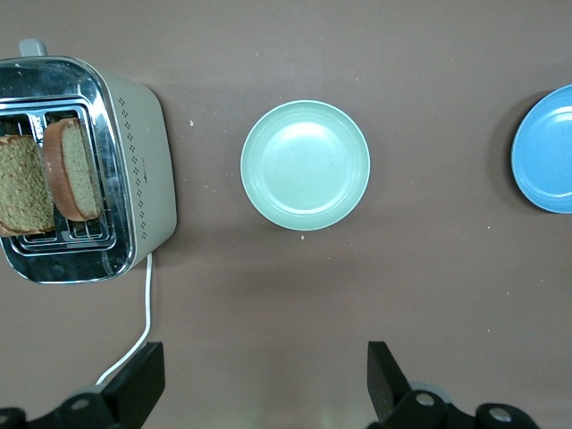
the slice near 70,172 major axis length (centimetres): 10.0
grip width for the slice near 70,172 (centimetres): 4.7
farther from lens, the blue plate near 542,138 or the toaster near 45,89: blue plate
